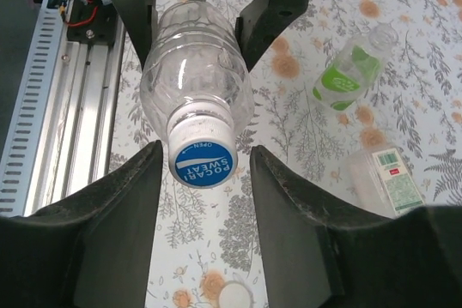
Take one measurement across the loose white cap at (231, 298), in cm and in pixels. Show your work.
Actual span: about 4.0 cm
Edge pixels: (218, 298), (252, 298)
Span in pixels = 252 - 218 = 34 px
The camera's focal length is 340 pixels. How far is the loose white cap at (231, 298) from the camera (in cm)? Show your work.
Distance = focal length * actual span / span in pixels = 340 * 4.0 / 34 = 40.0 cm
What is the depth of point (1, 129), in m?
0.440
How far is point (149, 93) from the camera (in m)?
0.172
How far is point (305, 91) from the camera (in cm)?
52.5
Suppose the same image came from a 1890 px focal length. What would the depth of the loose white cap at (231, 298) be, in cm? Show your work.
Distance = focal length * actual span / span in pixels = 1890 * 4.0 / 34 = 222.4 cm
